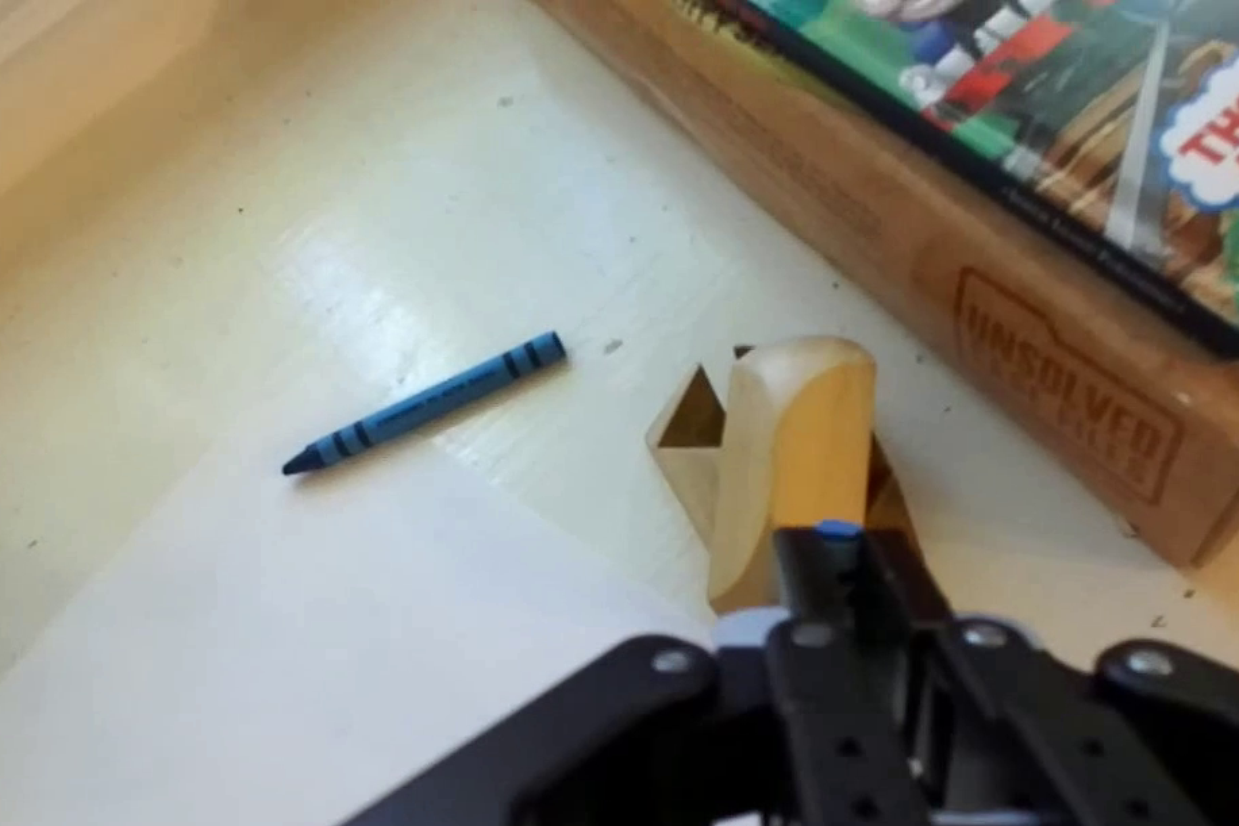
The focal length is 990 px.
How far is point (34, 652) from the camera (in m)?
0.275
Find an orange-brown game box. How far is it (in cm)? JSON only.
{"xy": [1181, 427], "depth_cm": 18.2}
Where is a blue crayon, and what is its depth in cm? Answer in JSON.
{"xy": [538, 353], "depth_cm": 27.2}
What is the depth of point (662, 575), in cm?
24.3
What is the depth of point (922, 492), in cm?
23.7
